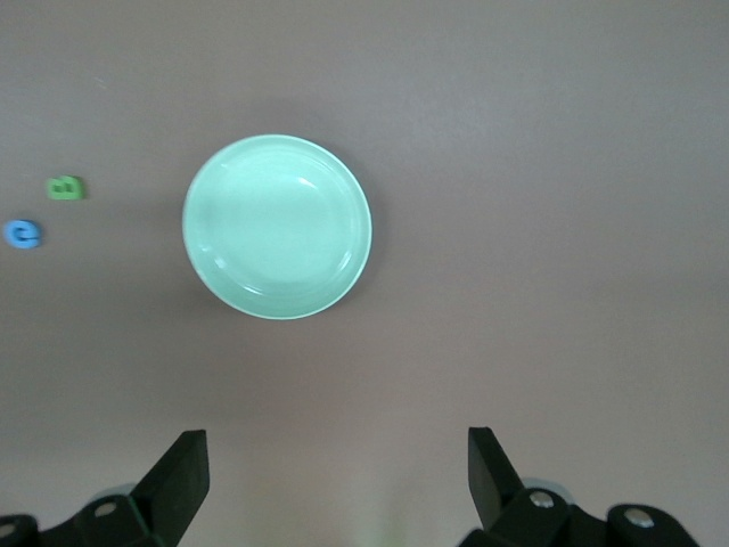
**Depth to the surface at (565, 147), please. A rough figure will do.**
478 millimetres

**Estimate the distance between the camera and the surface at (165, 24). A rough figure will do.**
436 millimetres

**Is the surface at (221, 457) more in the foreground than the surface at (295, 48)? Reply YES or NO.**
NO

**From this vantage point, how far off is the surface at (411, 217)? A rough figure will do.**
493 millimetres

**Compute the depth of the surface at (548, 365) in camera coordinates. A rough figure will do.**
545 millimetres

**How far is the surface at (635, 129) from me, looking through this camera? A rough figure will do.**
475 millimetres

**What is the direct line distance between the surface at (221, 457) and the surface at (548, 365)? A rough figure will do.**
431 millimetres

**Measure how far the surface at (565, 147) and the surface at (411, 217) are from each other. A rough figure will do.**
183 millimetres

